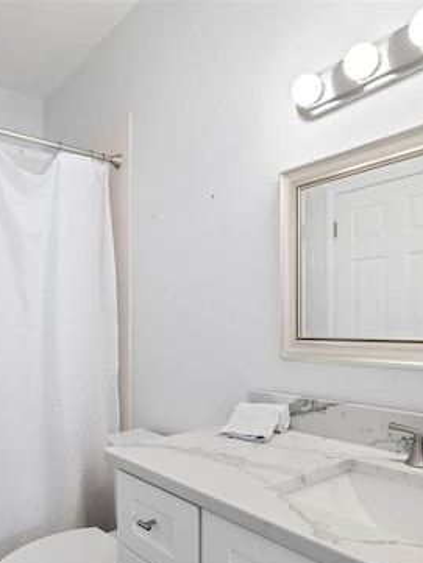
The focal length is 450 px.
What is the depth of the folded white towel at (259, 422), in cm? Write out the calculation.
Edges: (227, 419), (289, 423)
Physical size ≈ 17.1 cm
Size in the image = √((289 - 227)² + (423 - 419)²) = 62 px
Distance from the camera = focal length × physical size / size in the image = 450 × 17.1 / 62 = 124.1 cm
